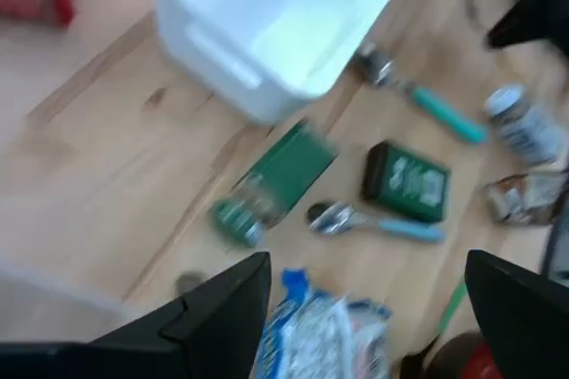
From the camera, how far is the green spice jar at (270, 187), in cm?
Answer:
Roughly 25.9 cm.
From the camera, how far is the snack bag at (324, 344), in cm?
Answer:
Roughly 24.5 cm.
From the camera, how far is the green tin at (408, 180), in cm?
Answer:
Roughly 33.8 cm.
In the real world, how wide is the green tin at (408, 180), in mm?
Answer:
About 61 mm, judging by the image.
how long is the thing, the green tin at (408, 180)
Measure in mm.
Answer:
My estimate is 87 mm.
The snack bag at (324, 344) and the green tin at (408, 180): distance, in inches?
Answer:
Just about 6.6 in.
